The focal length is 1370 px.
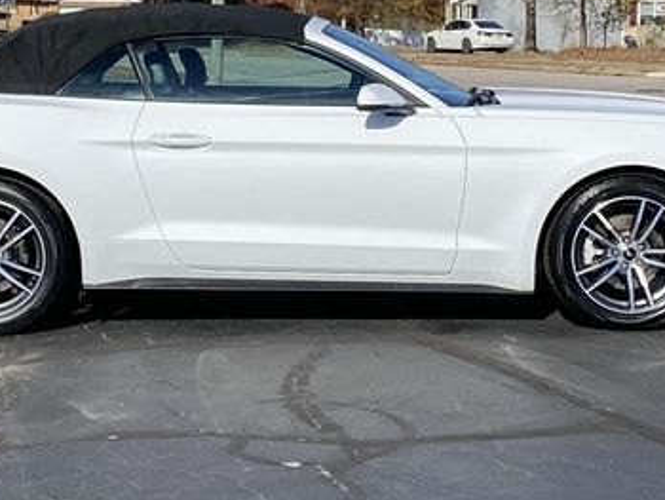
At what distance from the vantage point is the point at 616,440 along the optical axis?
16.1 ft

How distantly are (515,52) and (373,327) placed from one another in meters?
54.2

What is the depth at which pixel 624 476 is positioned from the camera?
4531 millimetres

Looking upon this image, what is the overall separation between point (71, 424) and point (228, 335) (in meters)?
1.47

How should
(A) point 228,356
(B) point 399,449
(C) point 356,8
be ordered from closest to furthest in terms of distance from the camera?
(B) point 399,449
(A) point 228,356
(C) point 356,8

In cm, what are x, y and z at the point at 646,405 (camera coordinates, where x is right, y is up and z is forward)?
(122, -60, 533)

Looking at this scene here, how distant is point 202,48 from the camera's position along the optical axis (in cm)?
642

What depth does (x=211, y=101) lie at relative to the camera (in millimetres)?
6294

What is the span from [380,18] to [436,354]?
54.0 meters

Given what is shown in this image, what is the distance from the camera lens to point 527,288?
6.36 metres

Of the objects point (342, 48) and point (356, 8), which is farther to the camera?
point (356, 8)

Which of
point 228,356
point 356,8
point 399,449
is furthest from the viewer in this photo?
point 356,8

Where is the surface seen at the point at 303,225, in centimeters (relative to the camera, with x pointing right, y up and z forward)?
(-13, 11, 623)

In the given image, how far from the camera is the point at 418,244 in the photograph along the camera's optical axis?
246 inches

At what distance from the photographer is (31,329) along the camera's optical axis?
641 cm

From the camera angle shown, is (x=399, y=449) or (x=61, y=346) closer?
(x=399, y=449)

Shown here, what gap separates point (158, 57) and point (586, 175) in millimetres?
2074

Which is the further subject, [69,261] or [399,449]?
[69,261]

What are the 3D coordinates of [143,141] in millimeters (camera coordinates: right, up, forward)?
(-864, 495, 6214)

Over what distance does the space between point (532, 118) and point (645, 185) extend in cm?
60

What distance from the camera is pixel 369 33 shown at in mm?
65642

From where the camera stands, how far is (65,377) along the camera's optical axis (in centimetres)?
568

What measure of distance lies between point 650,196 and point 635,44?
53395 mm
